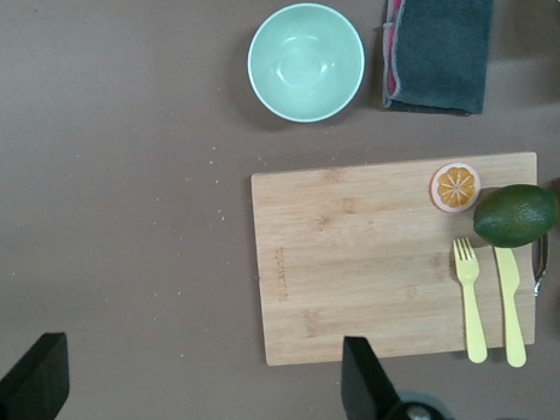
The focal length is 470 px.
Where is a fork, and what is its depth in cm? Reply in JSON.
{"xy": [466, 260], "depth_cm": 53.5}
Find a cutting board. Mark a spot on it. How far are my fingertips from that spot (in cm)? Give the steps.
Where the fingertips would meet: at (209, 347), depth ≈ 16.4 cm
Cutting board: at (353, 241), depth ≈ 54.3 cm
Ahead = object depth − fingertip depth = 54.3 − 16.4 = 37.9 cm
Right of the fingertips ≈ 14.3 cm
Down from the fingertips ≈ 1.4 cm
Total distance = √(ahead² + right² + down²) = √(37.9² + 14.3² + 1.4²) = 40.5 cm
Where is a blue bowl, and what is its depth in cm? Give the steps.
Pixel: (305, 54)
Opposite edges: (306, 4), (306, 122)
Size in the image = 122 − 4 = 118 px
Real size ≈ 12.1 cm
Depth = focal length × real size / size in the image = 470 × 12.1 / 118 = 48.2 cm
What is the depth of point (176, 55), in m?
0.526
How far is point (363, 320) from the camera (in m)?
0.558
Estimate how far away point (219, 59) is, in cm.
52.6
